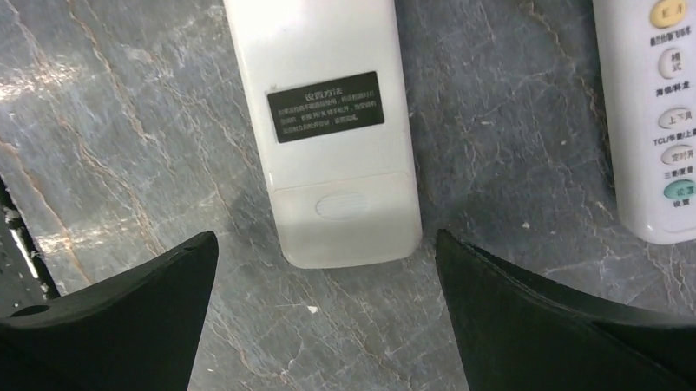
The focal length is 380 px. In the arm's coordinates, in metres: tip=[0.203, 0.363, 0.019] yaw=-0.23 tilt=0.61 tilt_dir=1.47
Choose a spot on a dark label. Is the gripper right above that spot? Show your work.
Dark label: pixel (331, 107)
Spot straight below the gripper: (325, 238)
Gap right in the image ~ 0.003 m
Gap up in the image ~ 0.051 m
Image right, in the arm's axes = (cos(yaw), sin(yaw)) = (cos(-0.23), sin(-0.23)) = (0.974, -0.228)
Image up, in the arm's axes = (-sin(yaw), cos(yaw)) = (0.228, 0.974)
Move = gap right * image right + gap up * image up = 0.003 * (0.974, -0.228) + 0.051 * (0.228, 0.974) = (0.015, 0.049) m
New position = tip + move = (0.203, 0.363) + (0.015, 0.049) = (0.218, 0.412) m
Length of the move = sqrt(0.015**2 + 0.049**2) = 0.051 m
Lined up (within 0.02 m)? 0.051 >= 0.02, so no
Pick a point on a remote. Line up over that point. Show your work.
Remote: pixel (313, 34)
Spot straight below the gripper: (325, 238)
Gap right in the image ~ -0.002 m
Gap up in the image ~ 0.074 m
Image right, in the arm's axes = (cos(yaw), sin(yaw)) = (cos(-0.23), sin(-0.23)) = (0.974, -0.228)
Image up, in the arm's axes = (-sin(yaw), cos(yaw)) = (0.228, 0.974)
Move = gap right * image right + gap up * image up = -0.002 * (0.974, -0.228) + 0.074 * (0.228, 0.974) = (0.015, 0.073) m
New position = tip + move = (0.203, 0.363) + (0.015, 0.073) = (0.218, 0.436) m
Length of the move = sqrt(0.015**2 + 0.073**2) = 0.075 m
Lined up before the move (within 0.02 m)? 0.075 >= 0.02, so no
